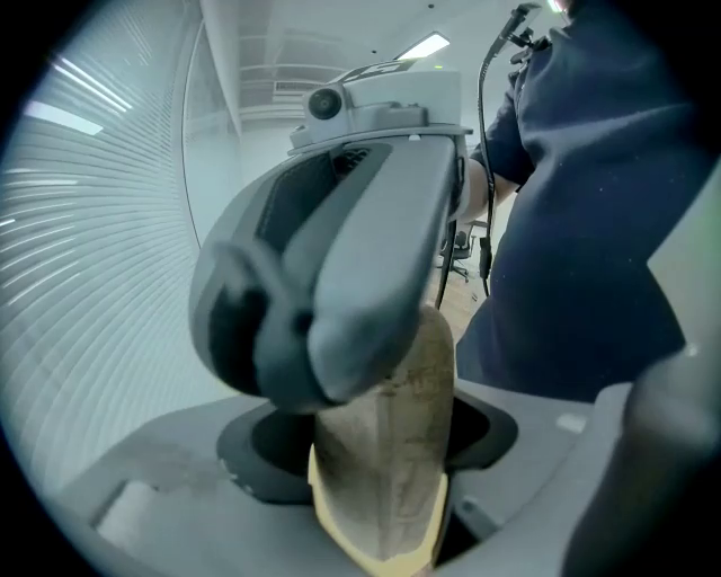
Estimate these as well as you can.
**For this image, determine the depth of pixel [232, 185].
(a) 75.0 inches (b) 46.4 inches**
(b) 46.4 inches

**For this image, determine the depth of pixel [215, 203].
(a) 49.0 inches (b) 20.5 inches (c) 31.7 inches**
(c) 31.7 inches

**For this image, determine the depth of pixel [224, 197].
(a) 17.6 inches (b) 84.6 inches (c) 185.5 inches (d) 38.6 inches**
(d) 38.6 inches

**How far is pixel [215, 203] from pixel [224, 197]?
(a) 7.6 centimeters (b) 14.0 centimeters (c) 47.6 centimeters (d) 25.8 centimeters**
(d) 25.8 centimeters

